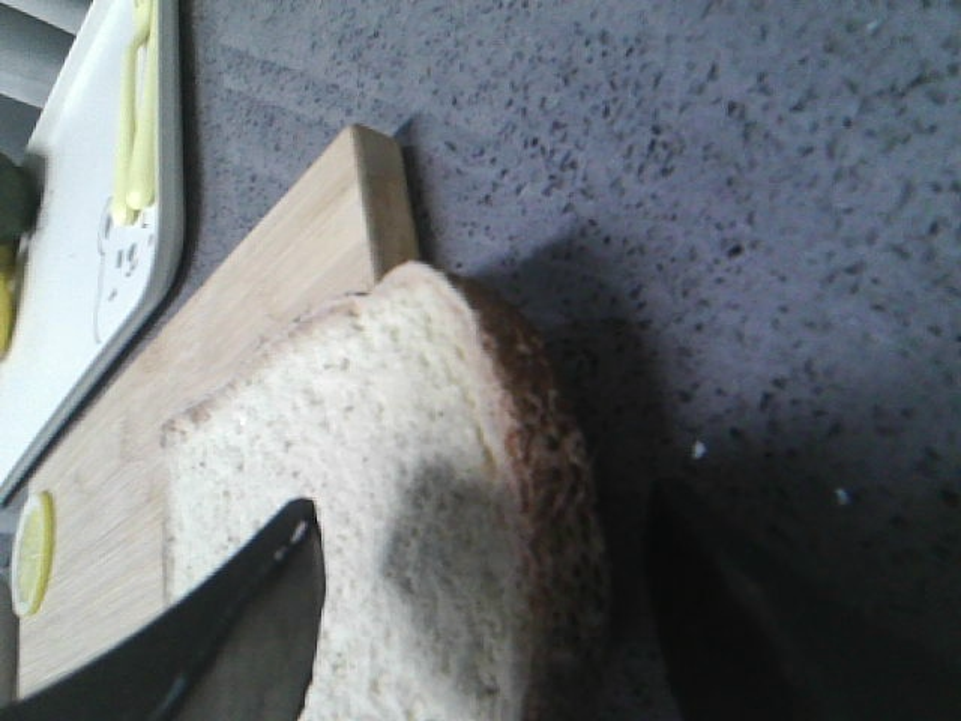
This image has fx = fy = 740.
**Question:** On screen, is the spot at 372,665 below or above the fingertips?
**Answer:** below

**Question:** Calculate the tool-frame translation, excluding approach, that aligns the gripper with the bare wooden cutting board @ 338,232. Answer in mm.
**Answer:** left by 40mm, then up by 29mm

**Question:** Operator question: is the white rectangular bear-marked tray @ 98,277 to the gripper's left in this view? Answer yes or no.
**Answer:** yes

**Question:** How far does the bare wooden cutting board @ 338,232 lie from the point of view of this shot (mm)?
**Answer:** ~197mm

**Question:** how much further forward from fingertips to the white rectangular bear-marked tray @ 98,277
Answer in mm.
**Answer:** ~303mm

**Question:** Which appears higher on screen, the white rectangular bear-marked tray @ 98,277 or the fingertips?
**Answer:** the white rectangular bear-marked tray @ 98,277

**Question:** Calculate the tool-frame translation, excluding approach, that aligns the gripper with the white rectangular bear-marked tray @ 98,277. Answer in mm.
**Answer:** left by 216mm, then down by 41mm

